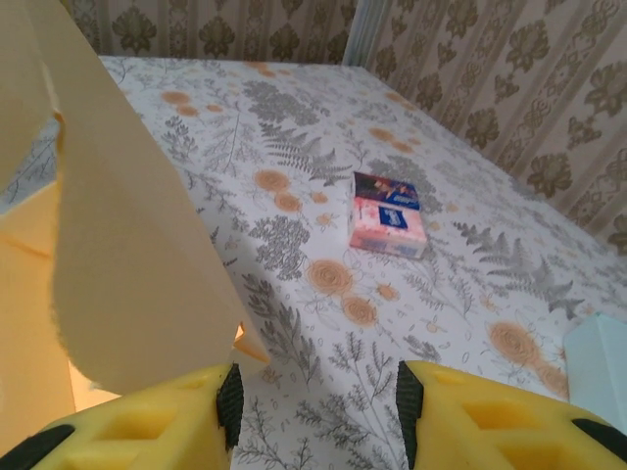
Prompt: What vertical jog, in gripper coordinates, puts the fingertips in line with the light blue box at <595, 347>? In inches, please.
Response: down 5.5

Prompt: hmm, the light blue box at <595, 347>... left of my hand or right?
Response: right

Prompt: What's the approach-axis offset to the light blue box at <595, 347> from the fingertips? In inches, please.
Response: 6.6

